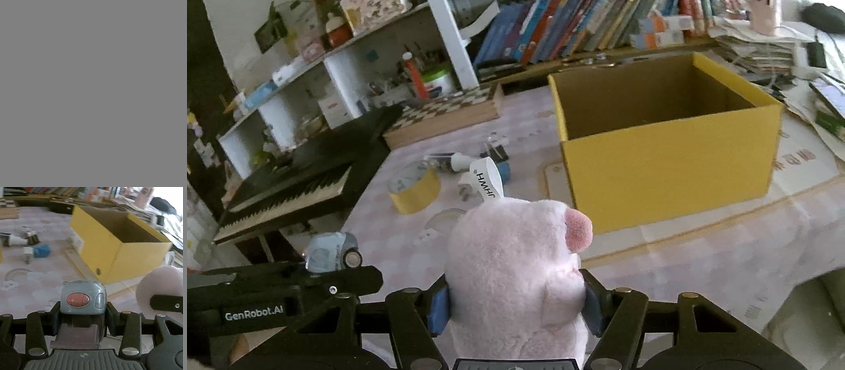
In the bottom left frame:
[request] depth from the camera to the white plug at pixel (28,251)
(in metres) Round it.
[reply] The white plug at pixel (28,251) sits about 0.36m away.
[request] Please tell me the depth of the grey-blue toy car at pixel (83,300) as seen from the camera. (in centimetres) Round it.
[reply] Estimated at 11cm.
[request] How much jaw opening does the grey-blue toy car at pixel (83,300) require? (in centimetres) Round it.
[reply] Somewhere near 3cm.
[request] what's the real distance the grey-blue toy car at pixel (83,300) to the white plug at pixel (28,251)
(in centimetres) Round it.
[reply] The distance is about 29cm.
